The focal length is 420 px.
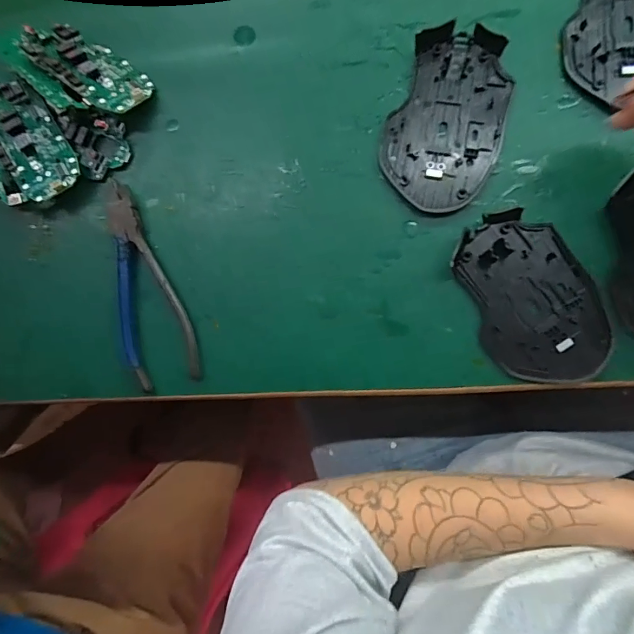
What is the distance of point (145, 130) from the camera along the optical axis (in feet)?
1.007

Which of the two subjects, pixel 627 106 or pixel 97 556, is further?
pixel 97 556

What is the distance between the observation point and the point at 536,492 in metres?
0.278

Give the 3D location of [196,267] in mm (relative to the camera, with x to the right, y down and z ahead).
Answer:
(-86, -35, 298)

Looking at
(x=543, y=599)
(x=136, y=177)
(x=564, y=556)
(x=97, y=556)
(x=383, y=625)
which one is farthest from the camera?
(x=97, y=556)

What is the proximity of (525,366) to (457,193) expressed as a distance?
0.394 ft

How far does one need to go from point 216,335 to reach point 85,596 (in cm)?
41.1

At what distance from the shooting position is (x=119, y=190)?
0.996 feet

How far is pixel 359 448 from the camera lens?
0.438 m

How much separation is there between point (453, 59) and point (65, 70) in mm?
260

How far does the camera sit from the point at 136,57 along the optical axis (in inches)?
12.07

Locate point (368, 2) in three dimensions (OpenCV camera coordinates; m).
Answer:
(0.035, -0.215, 0.289)

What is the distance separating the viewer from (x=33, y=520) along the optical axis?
101.2 cm

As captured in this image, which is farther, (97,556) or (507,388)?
(97,556)

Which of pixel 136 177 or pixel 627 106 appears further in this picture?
pixel 136 177

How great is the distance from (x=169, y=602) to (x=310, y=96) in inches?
22.87

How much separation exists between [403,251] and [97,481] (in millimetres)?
921

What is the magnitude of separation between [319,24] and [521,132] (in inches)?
6.17

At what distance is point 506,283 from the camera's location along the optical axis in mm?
272

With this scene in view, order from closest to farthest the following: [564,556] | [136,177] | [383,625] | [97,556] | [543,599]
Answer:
[543,599], [383,625], [564,556], [136,177], [97,556]

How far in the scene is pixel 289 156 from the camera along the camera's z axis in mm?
296

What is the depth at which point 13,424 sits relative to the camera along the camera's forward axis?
52.2cm

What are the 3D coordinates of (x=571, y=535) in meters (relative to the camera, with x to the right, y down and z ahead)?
(0.164, 0.141, 0.271)
